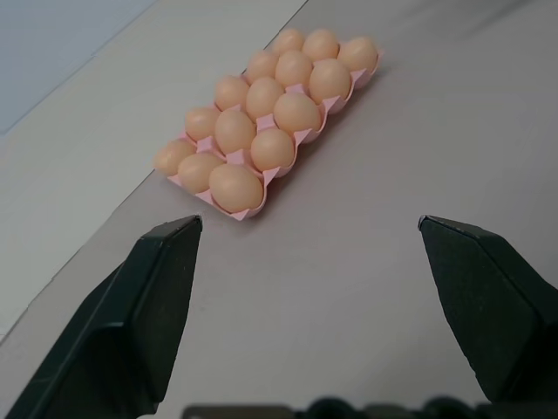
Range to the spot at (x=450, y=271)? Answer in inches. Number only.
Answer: 3.4
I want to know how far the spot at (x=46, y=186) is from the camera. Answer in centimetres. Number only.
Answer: 42.2
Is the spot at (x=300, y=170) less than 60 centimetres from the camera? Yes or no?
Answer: yes
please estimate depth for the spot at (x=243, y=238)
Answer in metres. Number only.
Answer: 0.289
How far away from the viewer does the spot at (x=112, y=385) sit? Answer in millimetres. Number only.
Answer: 60
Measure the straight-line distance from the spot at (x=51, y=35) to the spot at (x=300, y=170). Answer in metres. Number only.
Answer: 0.525
